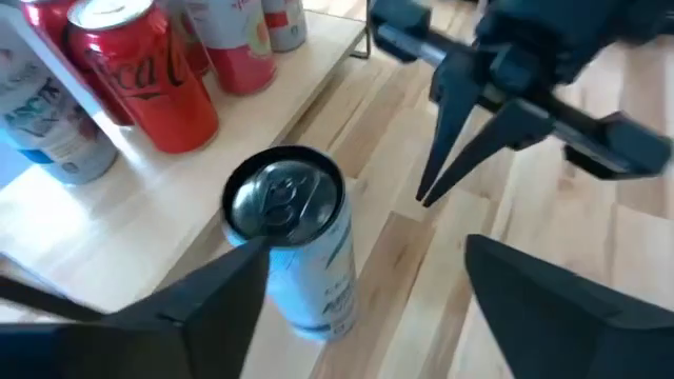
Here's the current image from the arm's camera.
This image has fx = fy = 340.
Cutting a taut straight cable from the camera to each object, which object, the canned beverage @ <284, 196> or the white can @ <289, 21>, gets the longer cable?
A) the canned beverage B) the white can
B)
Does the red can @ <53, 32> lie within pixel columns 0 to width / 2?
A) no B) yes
B)
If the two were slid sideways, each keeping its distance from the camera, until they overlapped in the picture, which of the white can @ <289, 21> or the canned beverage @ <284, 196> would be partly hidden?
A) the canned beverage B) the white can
B)
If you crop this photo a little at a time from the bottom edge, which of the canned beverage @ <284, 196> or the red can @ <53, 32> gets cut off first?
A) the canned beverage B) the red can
A)
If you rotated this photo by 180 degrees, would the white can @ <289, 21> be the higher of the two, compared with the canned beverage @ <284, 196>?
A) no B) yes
A)
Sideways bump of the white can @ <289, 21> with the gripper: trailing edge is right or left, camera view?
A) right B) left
A)
